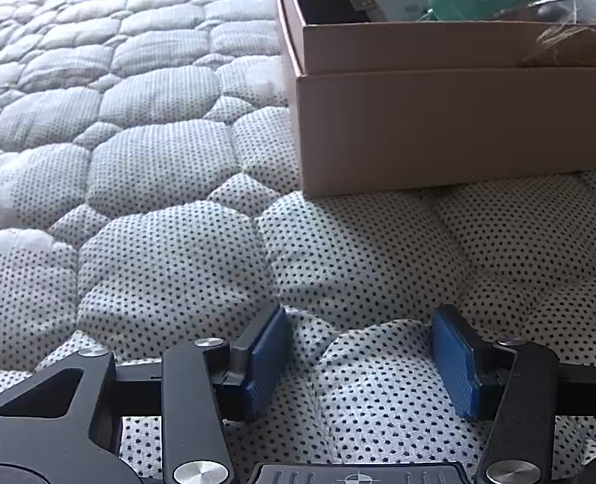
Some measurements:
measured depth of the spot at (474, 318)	16 centimetres
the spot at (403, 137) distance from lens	19 centimetres
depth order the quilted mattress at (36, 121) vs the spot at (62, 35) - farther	The spot at (62, 35)
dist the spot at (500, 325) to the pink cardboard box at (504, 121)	8 centimetres
